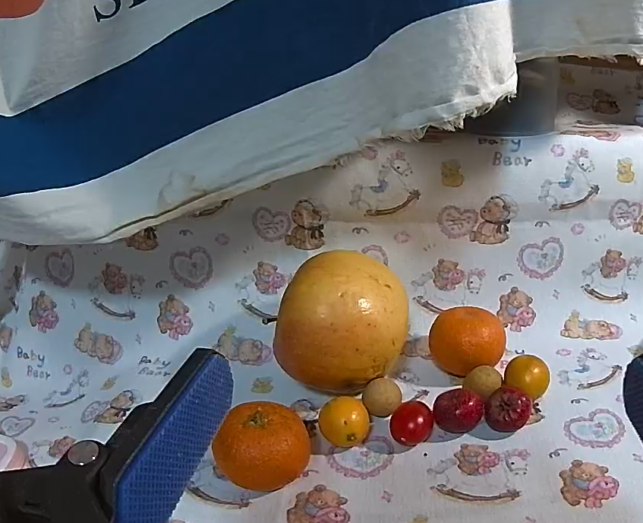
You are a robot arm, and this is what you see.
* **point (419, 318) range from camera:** 34 centimeters
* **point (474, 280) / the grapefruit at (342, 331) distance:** 13 centimeters
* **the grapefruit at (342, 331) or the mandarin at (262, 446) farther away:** the grapefruit
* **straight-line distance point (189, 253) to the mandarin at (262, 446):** 18 centimeters
